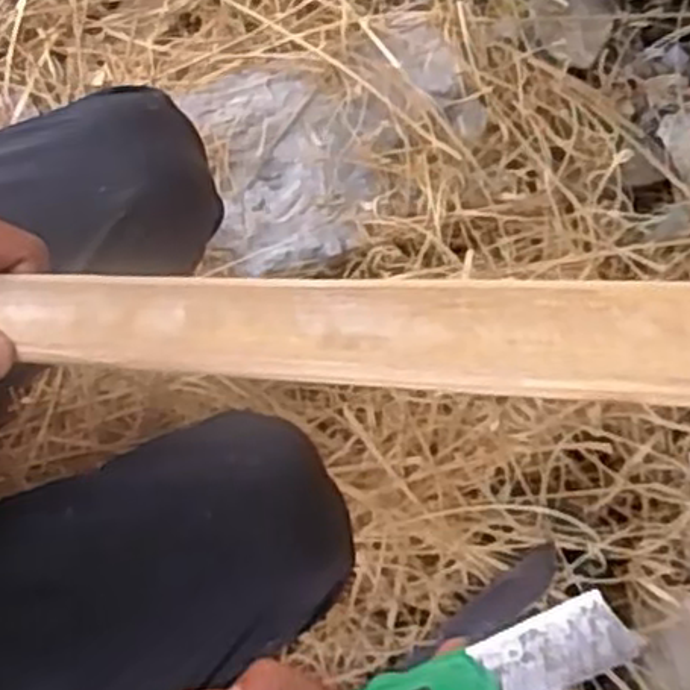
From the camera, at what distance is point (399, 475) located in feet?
2.679

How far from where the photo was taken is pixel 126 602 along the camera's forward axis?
50.9 centimetres

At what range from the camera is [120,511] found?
0.541m

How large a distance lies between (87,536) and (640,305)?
1.142 feet

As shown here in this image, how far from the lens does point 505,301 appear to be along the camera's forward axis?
12.16 inches

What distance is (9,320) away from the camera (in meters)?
0.355

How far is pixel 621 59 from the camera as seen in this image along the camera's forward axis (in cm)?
104.6

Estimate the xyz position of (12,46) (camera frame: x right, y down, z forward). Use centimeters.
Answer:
(-31.6, -28.3, 86.2)

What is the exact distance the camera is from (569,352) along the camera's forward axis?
30.0 centimetres

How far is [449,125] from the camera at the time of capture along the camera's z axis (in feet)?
2.935

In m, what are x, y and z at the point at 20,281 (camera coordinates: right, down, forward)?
(-0.124, -0.023, 0.361)

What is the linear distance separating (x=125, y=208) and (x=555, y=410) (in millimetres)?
471

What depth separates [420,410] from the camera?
33.04 inches

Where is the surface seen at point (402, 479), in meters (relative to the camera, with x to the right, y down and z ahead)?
(0.041, 0.102, 0.816)
